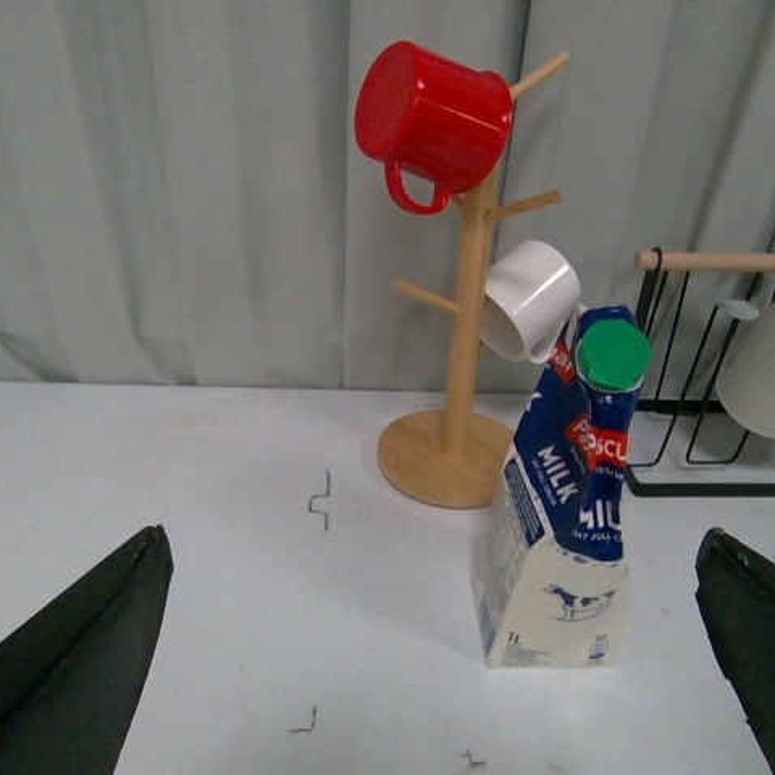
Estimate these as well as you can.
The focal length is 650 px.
Grasp planning: width of the round green cap, in m? Reply in plain English.
=> 0.029 m
depth from camera for the round green cap
(Unit: m) Reply in plain English.
=> It's roughly 0.282 m from the lens.
